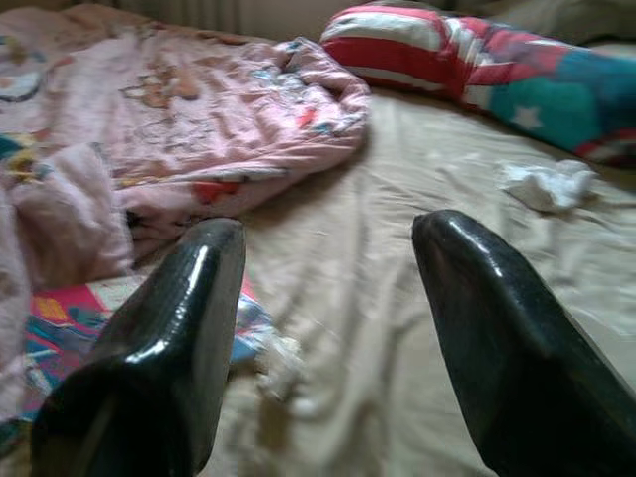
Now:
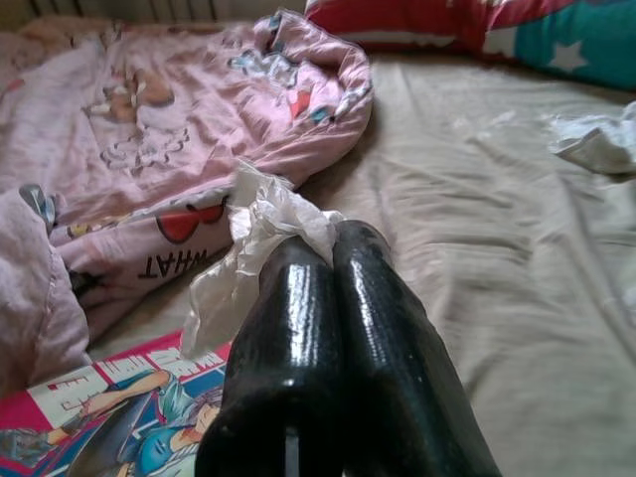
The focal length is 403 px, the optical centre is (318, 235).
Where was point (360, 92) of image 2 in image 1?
[357, 116]
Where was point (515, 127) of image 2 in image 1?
[477, 165]
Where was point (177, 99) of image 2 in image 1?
[203, 96]
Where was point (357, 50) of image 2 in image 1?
[359, 82]
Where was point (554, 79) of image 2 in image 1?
[516, 133]
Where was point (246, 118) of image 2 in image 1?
[261, 121]
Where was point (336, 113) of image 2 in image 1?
[335, 129]
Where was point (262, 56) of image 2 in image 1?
[279, 72]
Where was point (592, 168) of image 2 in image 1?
[528, 205]
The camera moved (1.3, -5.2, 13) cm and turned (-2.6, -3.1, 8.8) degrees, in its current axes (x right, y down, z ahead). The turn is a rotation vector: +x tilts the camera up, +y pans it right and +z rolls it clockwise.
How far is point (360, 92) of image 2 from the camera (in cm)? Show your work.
Same point in image 1: (357, 116)
Lens distortion: small
Without the rotation = (357, 116) rotated by (2.6, 3.1, -8.8) degrees = (359, 89)
Shift in y = 89 - 92 = -3 px, too small to triangulate
Estimated depth ≈ 65.1 cm
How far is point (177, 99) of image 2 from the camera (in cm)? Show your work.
Same point in image 1: (203, 96)
Lens distortion: small
Without the rotation = (203, 96) rotated by (2.6, 3.1, -8.8) degrees = (203, 95)
Shift in x = 203 - 177 = 26 px
Pixels from centre = 203 - 318 = -115 px
Depth = (focal length × move right - pixels from centre × move ahead) / shift = (403 × 1.3 - (-115) × 13) / 26 = (523.9 - (-1495)) / 26 = 2018.9 / 26 = 77.7 cm
